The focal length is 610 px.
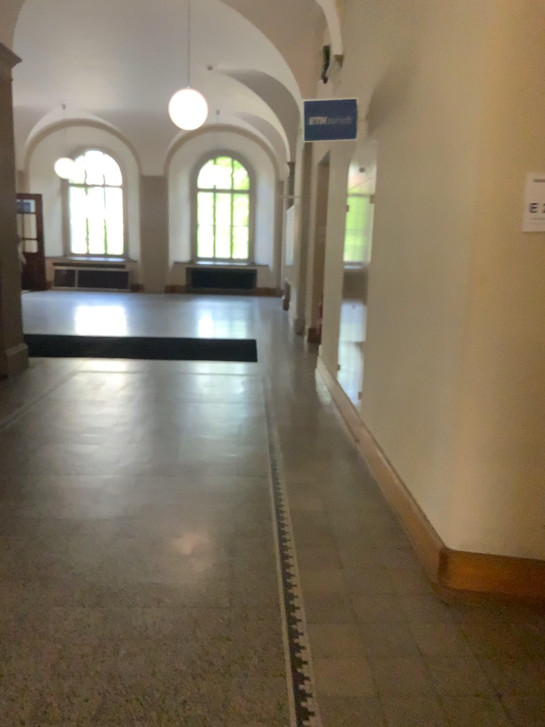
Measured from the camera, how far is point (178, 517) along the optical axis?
129 inches

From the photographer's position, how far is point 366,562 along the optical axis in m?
2.85

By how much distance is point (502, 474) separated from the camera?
247 cm

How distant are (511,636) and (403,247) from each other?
6.62 ft

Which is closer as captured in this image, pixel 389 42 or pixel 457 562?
pixel 457 562

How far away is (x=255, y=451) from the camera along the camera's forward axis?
431 cm

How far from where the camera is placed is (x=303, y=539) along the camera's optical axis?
3062mm

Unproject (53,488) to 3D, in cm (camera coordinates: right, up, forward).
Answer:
(-127, -78, 357)

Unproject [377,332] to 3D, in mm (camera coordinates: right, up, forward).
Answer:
(716, 157, 4125)

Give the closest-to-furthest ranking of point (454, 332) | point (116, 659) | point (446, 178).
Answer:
point (116, 659)
point (454, 332)
point (446, 178)

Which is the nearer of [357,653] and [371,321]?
[357,653]

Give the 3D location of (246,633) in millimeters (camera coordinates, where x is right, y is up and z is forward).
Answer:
(-92, -1050, 2311)

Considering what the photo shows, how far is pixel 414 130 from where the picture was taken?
3.20 m

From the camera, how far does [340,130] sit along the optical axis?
468 centimetres

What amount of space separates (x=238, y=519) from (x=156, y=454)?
1.13 meters

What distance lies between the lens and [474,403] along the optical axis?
2459 millimetres

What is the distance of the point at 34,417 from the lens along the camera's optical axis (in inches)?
194

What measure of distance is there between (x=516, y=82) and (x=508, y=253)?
2.00 ft

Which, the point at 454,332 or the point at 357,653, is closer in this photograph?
the point at 357,653

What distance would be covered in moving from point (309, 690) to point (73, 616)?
0.97m

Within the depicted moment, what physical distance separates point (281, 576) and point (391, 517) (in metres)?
0.88

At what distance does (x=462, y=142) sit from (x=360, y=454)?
2393 millimetres

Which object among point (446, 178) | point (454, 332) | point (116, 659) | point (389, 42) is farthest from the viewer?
point (389, 42)
